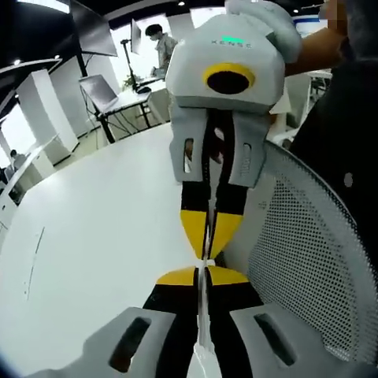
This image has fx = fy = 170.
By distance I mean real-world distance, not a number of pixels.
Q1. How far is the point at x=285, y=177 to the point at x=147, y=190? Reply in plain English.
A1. The distance separating the point at x=285, y=177 and the point at x=147, y=190 is roughly 33.5 cm.

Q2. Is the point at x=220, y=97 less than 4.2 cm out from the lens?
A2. no

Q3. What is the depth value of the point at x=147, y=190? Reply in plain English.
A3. Seen from the camera, the point at x=147, y=190 lies at a depth of 42.7 cm.

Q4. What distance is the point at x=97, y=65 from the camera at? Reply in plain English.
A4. The point at x=97, y=65 is at a depth of 282.6 cm.

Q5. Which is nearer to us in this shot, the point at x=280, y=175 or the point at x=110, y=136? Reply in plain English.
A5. Comparing the point at x=280, y=175 and the point at x=110, y=136, the smaller distance from the camera belongs to the point at x=280, y=175.

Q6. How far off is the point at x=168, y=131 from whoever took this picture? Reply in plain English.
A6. The point at x=168, y=131 lies at roughly 66.5 cm from the camera.

